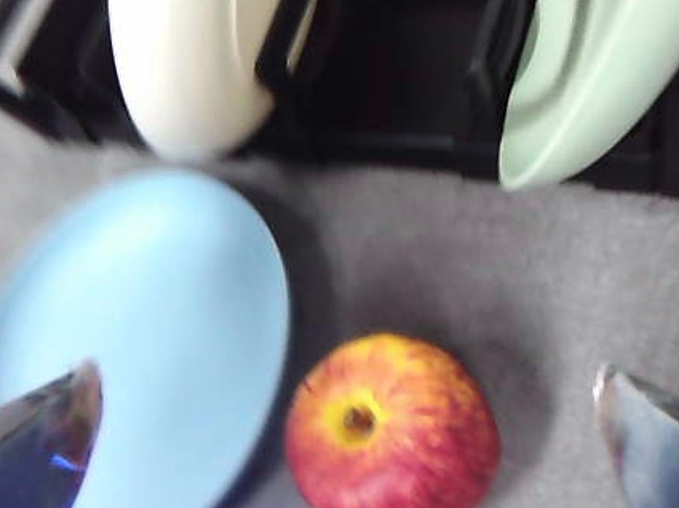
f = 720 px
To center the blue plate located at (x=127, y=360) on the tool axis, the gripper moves 4.6 in left and 4.7 in down.
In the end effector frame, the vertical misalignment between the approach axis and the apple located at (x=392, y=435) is 2.7 in down.
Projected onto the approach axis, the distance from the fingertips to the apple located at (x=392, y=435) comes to 3.1 in.
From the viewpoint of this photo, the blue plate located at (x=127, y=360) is 14.7 in away.
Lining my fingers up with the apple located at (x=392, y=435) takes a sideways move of 0.5 in right.
